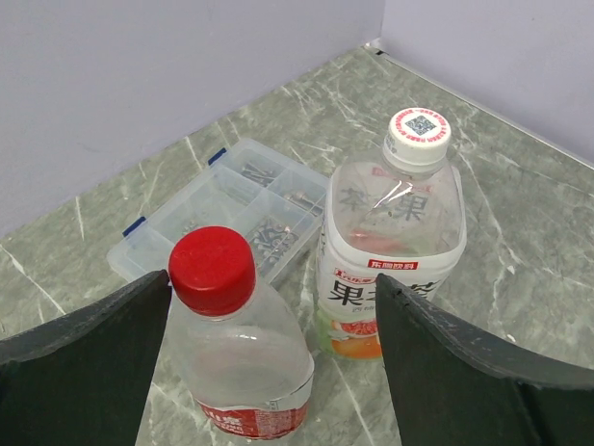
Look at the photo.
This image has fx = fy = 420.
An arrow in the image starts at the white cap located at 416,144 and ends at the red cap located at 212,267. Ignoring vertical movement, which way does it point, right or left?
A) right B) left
B
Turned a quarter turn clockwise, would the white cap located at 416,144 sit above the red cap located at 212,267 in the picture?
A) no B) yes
A
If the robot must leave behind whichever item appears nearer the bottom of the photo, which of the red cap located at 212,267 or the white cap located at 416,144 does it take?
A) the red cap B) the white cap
B
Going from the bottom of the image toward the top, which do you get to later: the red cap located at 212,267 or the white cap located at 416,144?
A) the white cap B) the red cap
A
